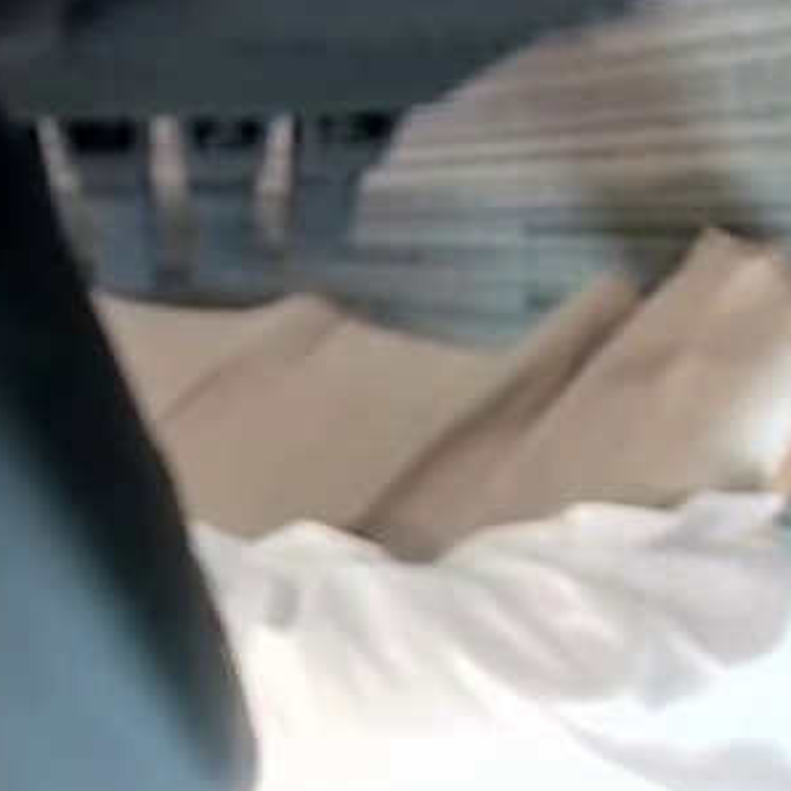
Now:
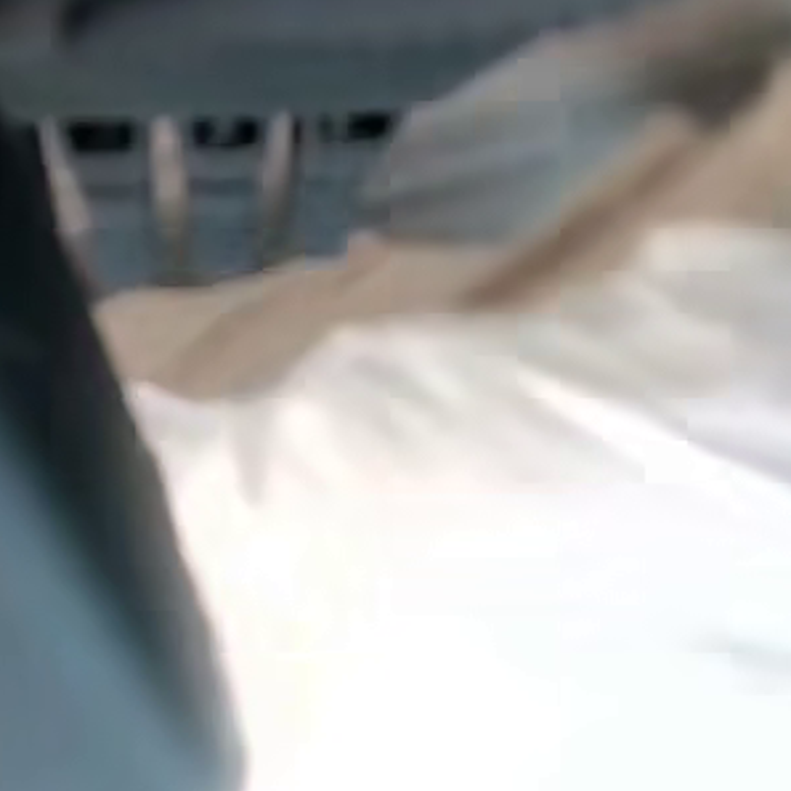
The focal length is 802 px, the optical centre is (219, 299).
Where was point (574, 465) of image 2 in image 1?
[487, 761]
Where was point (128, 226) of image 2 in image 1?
moved
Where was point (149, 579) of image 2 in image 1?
on the gripper
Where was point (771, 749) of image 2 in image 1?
out of view
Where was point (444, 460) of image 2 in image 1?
[379, 746]
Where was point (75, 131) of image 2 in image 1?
on the gripper
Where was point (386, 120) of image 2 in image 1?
on the gripper
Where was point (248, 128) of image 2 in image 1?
on the gripper
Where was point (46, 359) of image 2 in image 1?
on the gripper
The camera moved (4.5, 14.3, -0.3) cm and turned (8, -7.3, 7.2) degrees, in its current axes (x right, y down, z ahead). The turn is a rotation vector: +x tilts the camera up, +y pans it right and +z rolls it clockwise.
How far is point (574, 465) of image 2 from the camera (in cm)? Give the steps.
Match in image 1: (487, 761)
Lens distortion: small
Without the rotation = (487, 761) rotated by (-8, 7.3, -7.2) degrees = (715, 908)
Shift in y = 908 - 465 = 443 px
Pixels from centre = 908 - 299 = 609 px
Depth = (focal length * move down - pixels from centre * move ahead) / shift = (802 * 14.3 - 609 * (-0.3)) / 443 = (11468.6 - (-182.7)) / 443 = 11651.3 / 443 = 26.3 cm
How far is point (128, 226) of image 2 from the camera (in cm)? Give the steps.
Match in image 1: it moved, so can't triangulate
Estimated depth ≈ 12.8 cm
